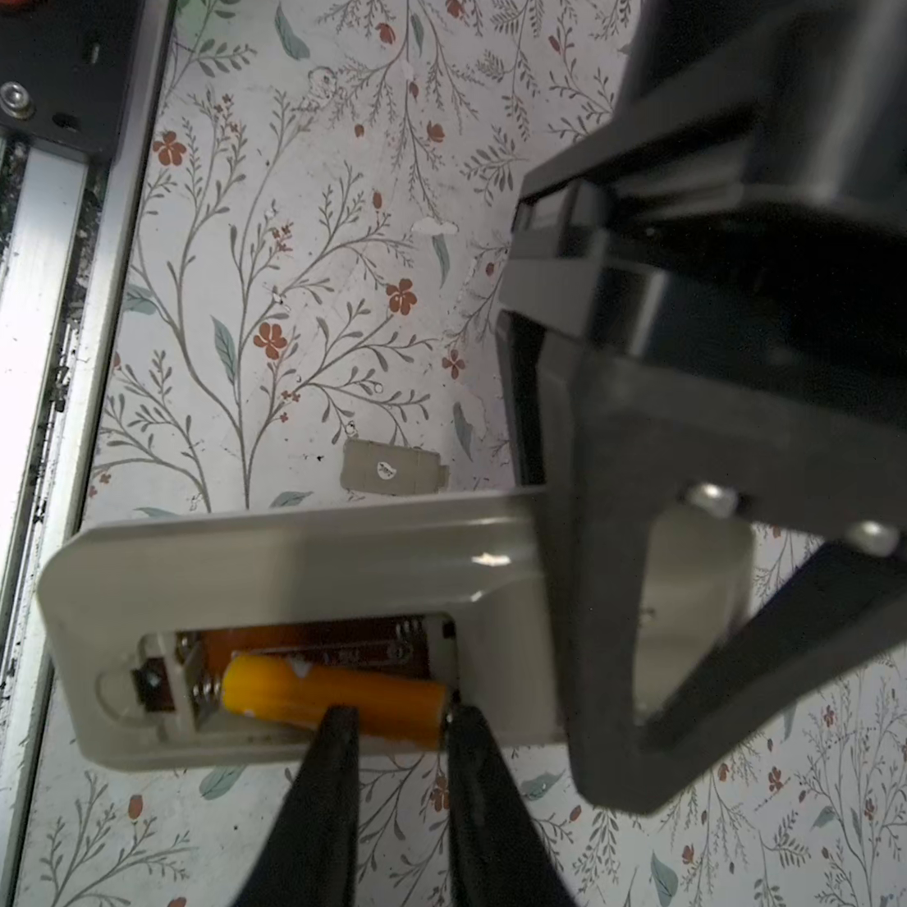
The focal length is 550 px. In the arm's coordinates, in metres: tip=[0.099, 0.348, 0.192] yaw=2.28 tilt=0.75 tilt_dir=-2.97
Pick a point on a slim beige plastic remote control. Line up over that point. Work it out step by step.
Slim beige plastic remote control: at (303, 558)
Going straight down, the gripper lands at: (397, 737)
Error right in the image ≈ -0.017 m
Error up in the image ≈ 0.029 m
Image right, in the arm's axes = (cos(yaw), sin(yaw)) = (cos(2.28), sin(2.28)) = (-0.651, 0.759)
Image up, in the arm's axes = (-sin(yaw), cos(yaw)) = (-0.759, -0.651)
Move = error right · image right + error up · image up = -0.017 · (-0.651, 0.759) + 0.029 · (-0.759, -0.651) = (-0.011, -0.032) m
New position = tip + move = (0.099, 0.348) + (-0.011, -0.032) = (0.088, 0.316) m
Distance to move = √((-0.011)² + (-0.032)²) = 0.034 m
Already lined up (within 0.02 m)? 0.034 ≥ 0.02, so no
